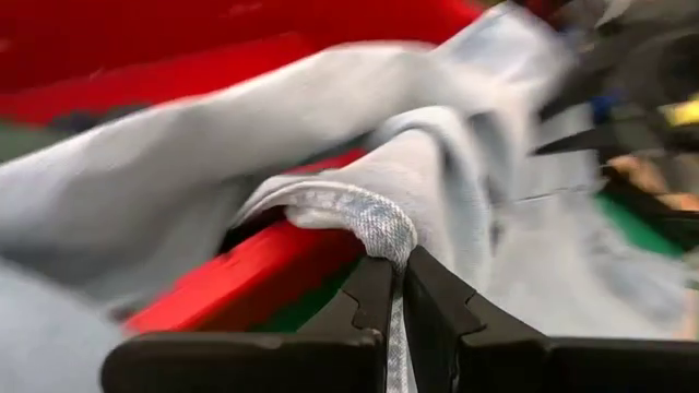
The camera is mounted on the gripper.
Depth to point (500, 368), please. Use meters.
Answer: 0.043 m
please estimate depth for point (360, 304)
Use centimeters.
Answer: 6.8 cm
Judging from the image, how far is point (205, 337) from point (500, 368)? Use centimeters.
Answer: 3.4 cm
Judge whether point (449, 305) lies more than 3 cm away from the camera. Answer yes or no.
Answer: yes
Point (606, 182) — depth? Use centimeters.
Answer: 60.2 cm
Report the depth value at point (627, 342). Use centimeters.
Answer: 3.4 cm
